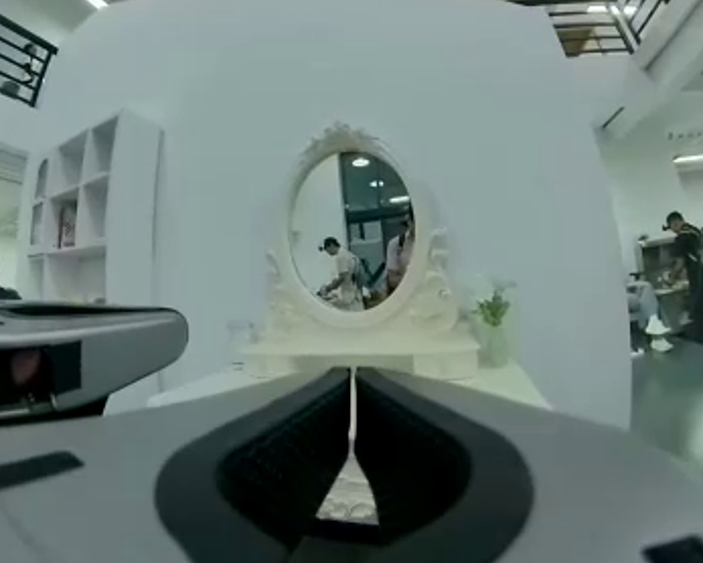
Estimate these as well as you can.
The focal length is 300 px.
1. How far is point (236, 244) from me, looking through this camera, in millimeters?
around 1150 millimeters
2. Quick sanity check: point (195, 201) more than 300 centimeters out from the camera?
no
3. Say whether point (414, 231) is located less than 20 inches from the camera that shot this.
no
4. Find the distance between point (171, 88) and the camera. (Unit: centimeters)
around 124.7 centimeters
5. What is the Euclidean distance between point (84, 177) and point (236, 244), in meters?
around 0.886 meters
